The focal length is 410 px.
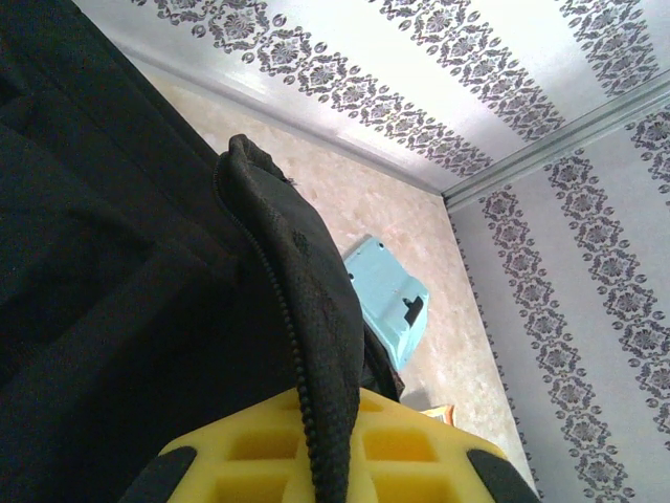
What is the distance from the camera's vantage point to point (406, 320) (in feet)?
1.60

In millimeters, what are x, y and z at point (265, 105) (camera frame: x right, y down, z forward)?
(-79, -188, 515)

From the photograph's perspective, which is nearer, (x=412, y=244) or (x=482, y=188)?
(x=412, y=244)

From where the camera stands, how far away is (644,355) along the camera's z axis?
2.056 feet

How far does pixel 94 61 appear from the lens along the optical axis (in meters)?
0.24

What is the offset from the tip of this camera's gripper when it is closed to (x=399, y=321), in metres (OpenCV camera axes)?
(0.082, 0.043, 0.386)

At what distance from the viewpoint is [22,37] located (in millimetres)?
222

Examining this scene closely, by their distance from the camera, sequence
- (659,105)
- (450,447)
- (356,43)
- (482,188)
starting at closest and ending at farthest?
(450,447), (356,43), (659,105), (482,188)

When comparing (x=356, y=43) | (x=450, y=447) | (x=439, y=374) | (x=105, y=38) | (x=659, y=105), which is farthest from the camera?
(x=659, y=105)

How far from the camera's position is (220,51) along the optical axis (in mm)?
437

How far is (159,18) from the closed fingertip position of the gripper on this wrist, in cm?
42.4

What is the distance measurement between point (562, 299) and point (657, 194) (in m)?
0.22

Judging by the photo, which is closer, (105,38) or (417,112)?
(105,38)

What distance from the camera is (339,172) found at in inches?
22.61

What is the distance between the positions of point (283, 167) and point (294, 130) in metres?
0.08

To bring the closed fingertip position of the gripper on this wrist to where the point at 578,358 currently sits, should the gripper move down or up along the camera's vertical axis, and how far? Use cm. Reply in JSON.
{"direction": "down", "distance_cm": 14.1}

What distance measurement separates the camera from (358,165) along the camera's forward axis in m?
0.62

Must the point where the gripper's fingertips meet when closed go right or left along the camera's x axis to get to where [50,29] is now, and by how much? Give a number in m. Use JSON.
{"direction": "left", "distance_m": 0.158}

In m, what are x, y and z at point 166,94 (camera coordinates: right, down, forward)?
(-0.158, -0.157, 0.402)

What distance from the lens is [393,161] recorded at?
0.71 meters

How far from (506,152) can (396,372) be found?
49.7cm

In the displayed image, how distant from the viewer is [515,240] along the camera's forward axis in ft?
2.57

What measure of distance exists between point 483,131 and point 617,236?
27.8 cm

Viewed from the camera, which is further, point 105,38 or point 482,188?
point 482,188

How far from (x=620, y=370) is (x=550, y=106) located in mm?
434

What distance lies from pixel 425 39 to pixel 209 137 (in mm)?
276

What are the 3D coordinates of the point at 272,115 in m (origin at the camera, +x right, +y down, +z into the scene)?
(-0.071, -0.178, 0.526)
